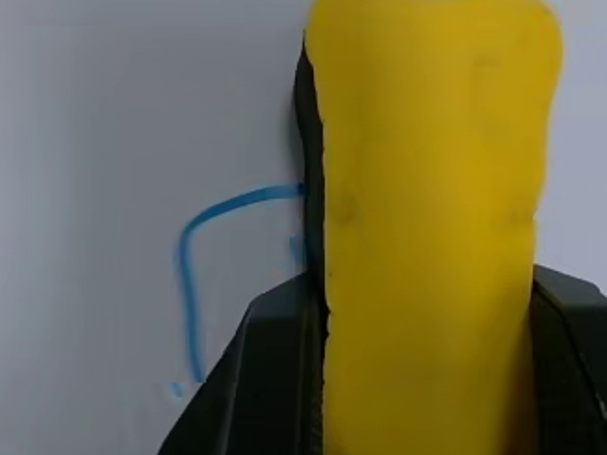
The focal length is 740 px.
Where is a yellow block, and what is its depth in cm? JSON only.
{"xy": [435, 86], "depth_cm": 9.3}
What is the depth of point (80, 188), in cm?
10.8
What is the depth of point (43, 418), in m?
0.10
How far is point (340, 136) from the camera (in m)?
0.09
